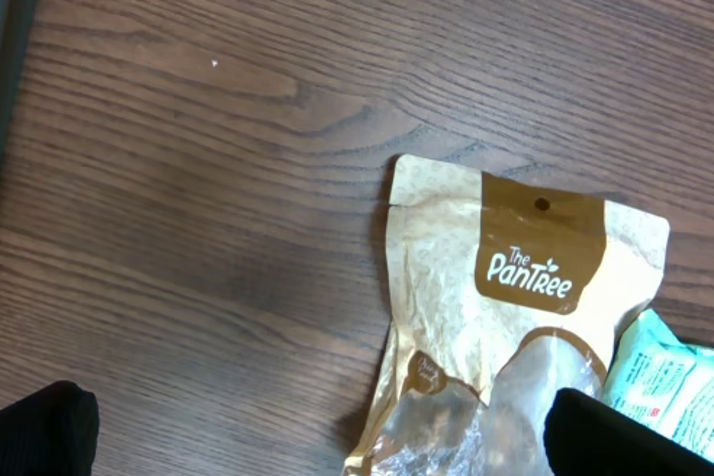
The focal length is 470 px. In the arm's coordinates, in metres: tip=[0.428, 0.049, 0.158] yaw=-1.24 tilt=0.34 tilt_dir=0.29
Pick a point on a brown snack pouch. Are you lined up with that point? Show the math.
Brown snack pouch: pixel (527, 263)
Spot straight below the gripper: (310, 270)
Offset right in the picture ≈ 0.105 m
Offset up in the picture ≈ 0.009 m
Picture right, in the arm's axes = (cos(yaw), sin(yaw)) = (cos(-1.24), sin(-1.24)) = (0.325, -0.946)
Picture up, in the arm's axes = (-sin(yaw), cos(yaw)) = (0.946, 0.325)
Move = offset right · picture right + offset up · picture up = 0.105 · (0.325, -0.946) + 0.009 · (0.946, 0.325) = (0.043, -0.096) m
Goal = tip + move = (0.428, 0.049) + (0.043, -0.096) = (0.471, -0.047) m
Length of the move = √(0.043² + (-0.096)²) = 0.105 m
Lined up (within 0.02 m)? 0.105 ≥ 0.02, so no
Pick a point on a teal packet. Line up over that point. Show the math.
Teal packet: pixel (692, 389)
Spot straight below the gripper: (310, 270)
Offset right in the picture ≈ 0.197 m
Offset up in the picture ≈ -0.056 m
Picture right, in the arm's axes = (cos(yaw), sin(yaw)) = (cos(-1.24), sin(-1.24)) = (0.325, -0.946)
Picture up, in the arm's axes = (-sin(yaw), cos(yaw)) = (0.946, 0.325)
Move = offset right · picture right + offset up · picture up = 0.197 · (0.325, -0.946) + (-0.056) · (0.946, 0.325) = (0.011, -0.205) m
Goal = tip + move = (0.428, 0.049) + (0.011, -0.205) = (0.439, -0.156) m
Length of the move = √(0.011² + (-0.205)²) = 0.205 m
Lined up to begin with (within 0.02 m)? 0.205 ≥ 0.02, so no
